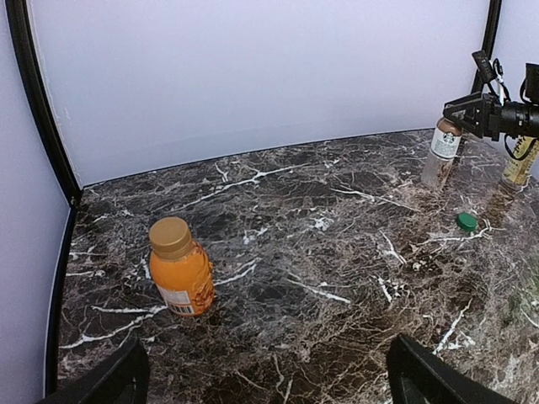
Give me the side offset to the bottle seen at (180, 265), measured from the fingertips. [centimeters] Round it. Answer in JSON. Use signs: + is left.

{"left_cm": 8}

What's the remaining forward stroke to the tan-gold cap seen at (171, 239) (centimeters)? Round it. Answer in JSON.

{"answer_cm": 16}

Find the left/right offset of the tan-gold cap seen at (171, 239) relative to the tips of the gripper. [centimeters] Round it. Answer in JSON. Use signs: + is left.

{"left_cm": 9}

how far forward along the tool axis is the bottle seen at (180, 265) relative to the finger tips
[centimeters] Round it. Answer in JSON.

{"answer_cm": 15}

